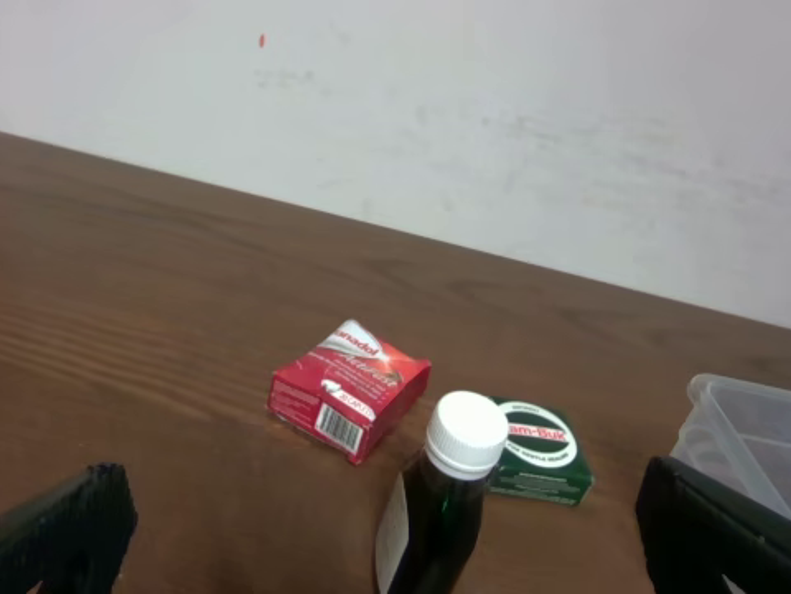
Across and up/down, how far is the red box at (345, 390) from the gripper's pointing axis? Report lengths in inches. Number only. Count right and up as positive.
(-0.7, -4.6)

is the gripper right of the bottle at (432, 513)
No

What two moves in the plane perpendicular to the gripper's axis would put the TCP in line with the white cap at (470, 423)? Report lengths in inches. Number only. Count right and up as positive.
(1.5, -2.4)

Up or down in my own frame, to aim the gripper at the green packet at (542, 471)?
down

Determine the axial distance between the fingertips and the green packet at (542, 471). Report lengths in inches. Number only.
6.6

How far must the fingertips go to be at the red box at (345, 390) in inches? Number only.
8.8

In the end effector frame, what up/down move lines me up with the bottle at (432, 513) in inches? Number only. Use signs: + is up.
-3.9

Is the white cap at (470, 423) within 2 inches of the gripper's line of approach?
No

